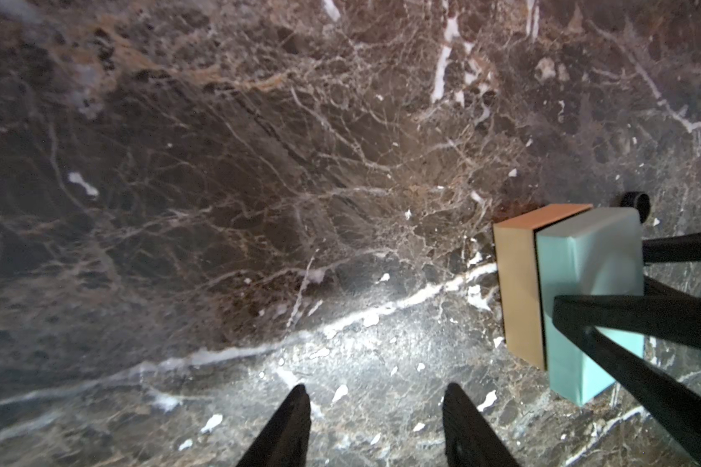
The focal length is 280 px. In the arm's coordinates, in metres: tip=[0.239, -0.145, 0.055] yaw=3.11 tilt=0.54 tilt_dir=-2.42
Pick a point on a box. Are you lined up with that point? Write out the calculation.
Box: at (513, 231)
Going straight down, the gripper lands at: (338, 344)
Error right in the image ≈ 0.092 m
Error up in the image ≈ 0.048 m
Image right, in the arm's axes = (cos(yaw), sin(yaw)) = (cos(3.11), sin(3.11)) = (-1.000, 0.032)
Image up, in the arm's axes = (-sin(yaw), cos(yaw)) = (-0.032, -1.000)
Move = error right * image right + error up * image up = 0.092 * (-1.000, 0.032) + 0.048 * (-0.032, -1.000) = (-0.094, -0.045) m
Goal = tip + move = (0.239, -0.145) + (-0.094, -0.045) = (0.145, -0.190) m
Length of the move = sqrt((-0.094)^2 + (-0.045)^2) = 0.104 m
Lined up (within 0.02 m)? 0.104 >= 0.02, so no
